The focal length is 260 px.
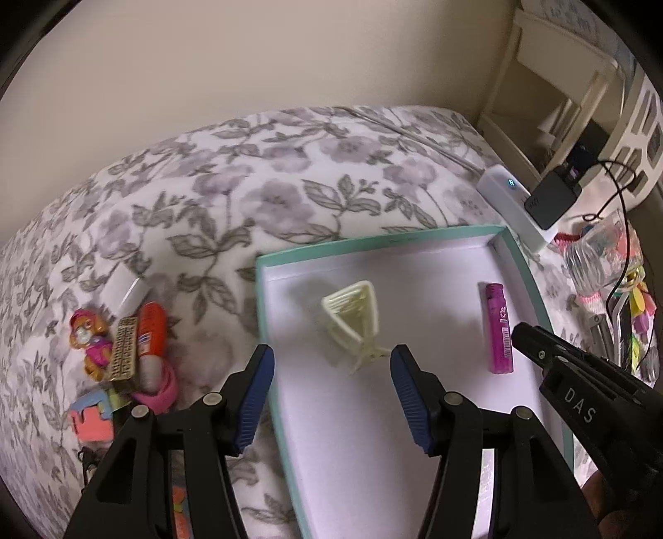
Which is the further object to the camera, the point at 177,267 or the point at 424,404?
the point at 177,267

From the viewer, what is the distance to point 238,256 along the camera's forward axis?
0.693 feet

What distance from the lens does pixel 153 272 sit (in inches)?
7.96

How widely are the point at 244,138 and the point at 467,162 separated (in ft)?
0.971

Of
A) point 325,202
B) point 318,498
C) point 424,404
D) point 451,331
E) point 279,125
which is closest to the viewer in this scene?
point 424,404

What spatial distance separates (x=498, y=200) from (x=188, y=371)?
357 millimetres

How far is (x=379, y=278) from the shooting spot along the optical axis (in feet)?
0.660

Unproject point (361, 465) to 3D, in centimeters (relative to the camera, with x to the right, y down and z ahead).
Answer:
(2.1, 12.4, 14.2)

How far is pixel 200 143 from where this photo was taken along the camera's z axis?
285mm

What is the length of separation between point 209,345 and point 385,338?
0.444ft

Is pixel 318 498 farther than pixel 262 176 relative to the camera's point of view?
No

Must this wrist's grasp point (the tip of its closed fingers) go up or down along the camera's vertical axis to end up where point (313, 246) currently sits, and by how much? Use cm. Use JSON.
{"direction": "up", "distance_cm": 6.2}

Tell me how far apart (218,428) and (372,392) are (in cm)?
12.3

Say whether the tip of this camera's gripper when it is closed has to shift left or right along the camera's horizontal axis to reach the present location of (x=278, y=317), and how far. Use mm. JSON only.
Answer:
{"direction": "left", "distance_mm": 38}

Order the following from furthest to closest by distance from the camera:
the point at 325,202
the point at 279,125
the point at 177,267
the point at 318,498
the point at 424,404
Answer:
the point at 279,125, the point at 325,202, the point at 177,267, the point at 318,498, the point at 424,404

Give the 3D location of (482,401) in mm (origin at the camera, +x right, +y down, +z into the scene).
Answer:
(121, 92, 159)

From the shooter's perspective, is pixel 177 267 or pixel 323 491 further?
pixel 177 267

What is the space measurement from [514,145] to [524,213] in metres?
0.226

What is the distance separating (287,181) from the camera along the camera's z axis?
24.9cm

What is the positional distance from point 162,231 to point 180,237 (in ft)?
0.096

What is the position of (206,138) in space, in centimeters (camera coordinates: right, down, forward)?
(-17.7, -20.9, 28.9)

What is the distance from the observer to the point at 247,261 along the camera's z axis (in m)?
0.209

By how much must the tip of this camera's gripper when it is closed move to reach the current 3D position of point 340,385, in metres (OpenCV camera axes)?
(0.008, 0.035, 0.037)

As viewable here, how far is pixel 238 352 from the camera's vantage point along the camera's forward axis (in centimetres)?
17.7

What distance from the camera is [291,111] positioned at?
12.40 inches

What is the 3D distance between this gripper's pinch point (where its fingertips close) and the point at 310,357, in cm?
5.0

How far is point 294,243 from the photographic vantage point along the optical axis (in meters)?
0.218
